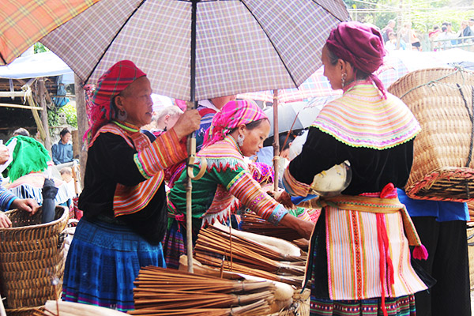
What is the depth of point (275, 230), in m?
3.25
